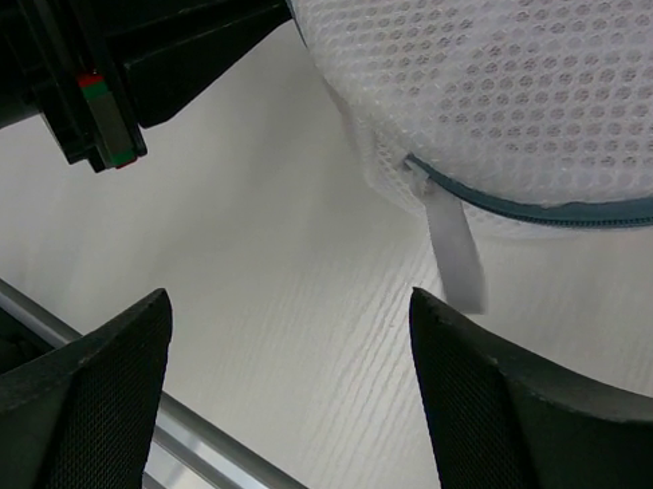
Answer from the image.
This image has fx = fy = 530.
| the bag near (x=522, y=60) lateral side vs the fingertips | Right |
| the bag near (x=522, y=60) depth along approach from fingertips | 0.022 m |
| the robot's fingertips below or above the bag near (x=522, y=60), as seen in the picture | Below |
